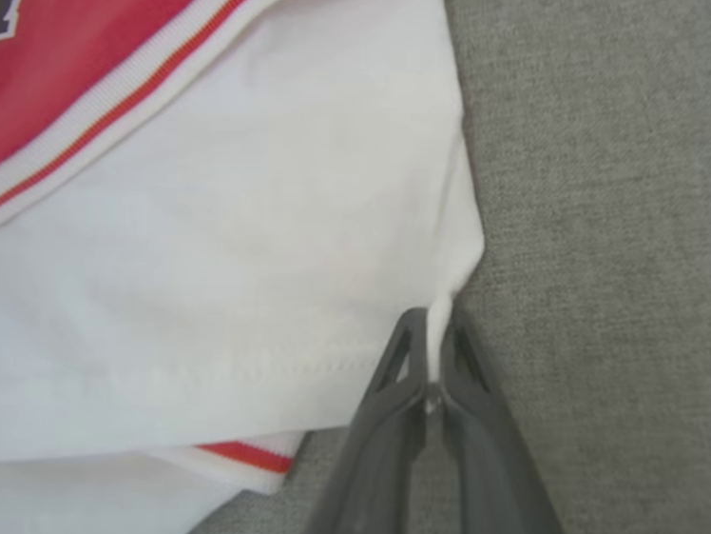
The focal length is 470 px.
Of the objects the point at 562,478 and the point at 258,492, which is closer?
the point at 562,478

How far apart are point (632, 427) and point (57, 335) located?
12.2 cm

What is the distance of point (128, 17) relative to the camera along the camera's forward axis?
0.422 ft

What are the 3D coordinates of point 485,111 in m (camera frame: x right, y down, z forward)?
(0.031, -0.037, 0.108)

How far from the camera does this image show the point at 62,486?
0.357 ft

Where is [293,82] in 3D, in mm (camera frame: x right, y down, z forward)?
(-15, -45, 120)

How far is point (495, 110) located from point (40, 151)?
11.3cm

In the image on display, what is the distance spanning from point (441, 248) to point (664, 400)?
52mm

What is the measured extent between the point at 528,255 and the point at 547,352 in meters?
0.02

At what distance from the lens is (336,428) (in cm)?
10.1

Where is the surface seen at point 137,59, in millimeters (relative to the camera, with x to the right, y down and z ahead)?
(-54, -52, 127)

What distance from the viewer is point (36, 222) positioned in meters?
0.13

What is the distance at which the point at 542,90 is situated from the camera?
104 millimetres

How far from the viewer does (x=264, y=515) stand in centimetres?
10.4

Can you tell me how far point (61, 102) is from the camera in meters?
0.13

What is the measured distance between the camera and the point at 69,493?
108 millimetres

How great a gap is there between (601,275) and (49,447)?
0.12 m

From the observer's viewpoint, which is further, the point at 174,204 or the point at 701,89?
the point at 174,204

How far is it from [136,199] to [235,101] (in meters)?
0.03

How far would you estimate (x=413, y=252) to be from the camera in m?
0.10
